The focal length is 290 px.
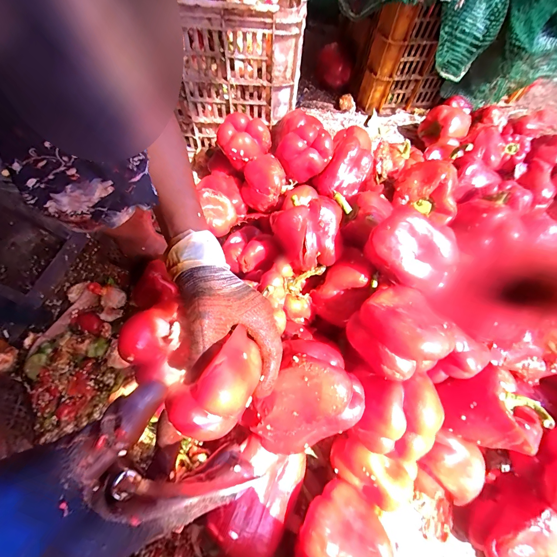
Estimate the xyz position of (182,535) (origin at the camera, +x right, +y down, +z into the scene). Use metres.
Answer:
(-0.118, 0.317, 0.356)

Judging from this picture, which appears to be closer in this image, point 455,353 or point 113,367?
point 455,353

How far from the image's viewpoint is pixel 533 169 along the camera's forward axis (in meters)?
0.65

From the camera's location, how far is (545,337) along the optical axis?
36.4cm

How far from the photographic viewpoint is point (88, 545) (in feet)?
0.49

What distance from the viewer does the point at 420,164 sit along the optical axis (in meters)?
0.46

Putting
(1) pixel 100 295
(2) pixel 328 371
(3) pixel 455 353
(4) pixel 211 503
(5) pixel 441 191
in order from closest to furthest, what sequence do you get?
1. (4) pixel 211 503
2. (2) pixel 328 371
3. (3) pixel 455 353
4. (5) pixel 441 191
5. (1) pixel 100 295

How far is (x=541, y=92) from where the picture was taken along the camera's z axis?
0.88m

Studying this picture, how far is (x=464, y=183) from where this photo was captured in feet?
1.66

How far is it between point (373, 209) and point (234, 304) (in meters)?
0.25

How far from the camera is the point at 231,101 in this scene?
57.6 centimetres

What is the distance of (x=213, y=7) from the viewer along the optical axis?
0.44m

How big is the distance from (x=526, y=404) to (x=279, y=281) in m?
0.35

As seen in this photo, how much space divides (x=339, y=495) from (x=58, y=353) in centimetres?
45.1

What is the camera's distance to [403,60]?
0.69 m

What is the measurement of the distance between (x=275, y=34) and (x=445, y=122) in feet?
1.57

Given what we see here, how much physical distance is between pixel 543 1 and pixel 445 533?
0.88m

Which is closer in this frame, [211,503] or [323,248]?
[211,503]

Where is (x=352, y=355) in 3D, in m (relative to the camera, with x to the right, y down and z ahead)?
(0.105, 0.109, 0.410)

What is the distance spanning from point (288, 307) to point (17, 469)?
0.949 feet

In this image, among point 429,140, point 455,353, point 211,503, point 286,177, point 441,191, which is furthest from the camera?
point 429,140

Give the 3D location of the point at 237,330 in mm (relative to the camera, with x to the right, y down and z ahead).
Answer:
(-35, 44, 248)
